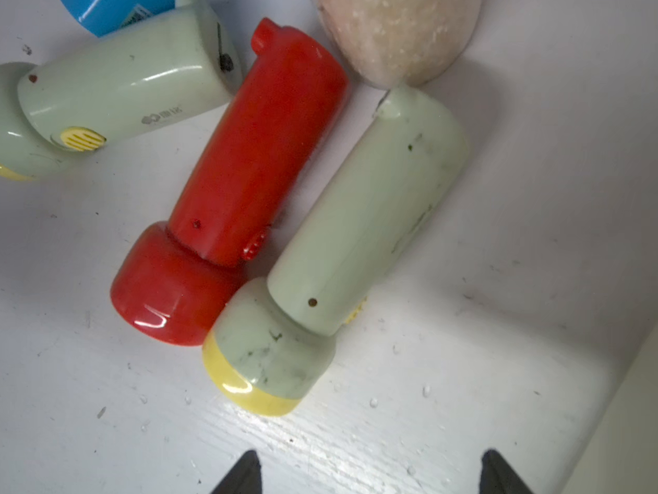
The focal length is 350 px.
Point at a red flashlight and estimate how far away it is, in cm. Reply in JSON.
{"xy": [181, 275], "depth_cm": 13.4}
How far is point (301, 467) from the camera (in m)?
0.168
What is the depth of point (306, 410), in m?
0.166
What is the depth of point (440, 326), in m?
0.150
